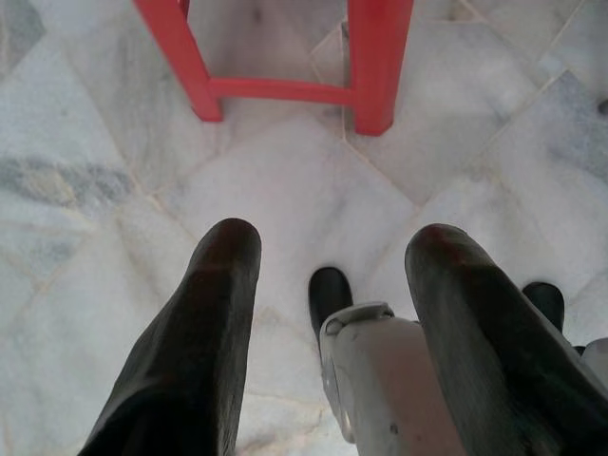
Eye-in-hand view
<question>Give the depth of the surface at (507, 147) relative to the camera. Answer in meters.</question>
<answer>Around 0.641 m.</answer>
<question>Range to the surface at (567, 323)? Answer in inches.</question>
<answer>Roughly 24.6 in.</answer>
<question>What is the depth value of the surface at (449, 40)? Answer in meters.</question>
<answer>0.655 m from the camera.</answer>
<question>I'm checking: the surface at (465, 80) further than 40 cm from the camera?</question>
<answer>yes</answer>
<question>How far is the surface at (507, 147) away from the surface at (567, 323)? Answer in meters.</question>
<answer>Roughly 0.302 m in a straight line.</answer>
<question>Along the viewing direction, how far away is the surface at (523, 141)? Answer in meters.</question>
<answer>0.640 m.</answer>
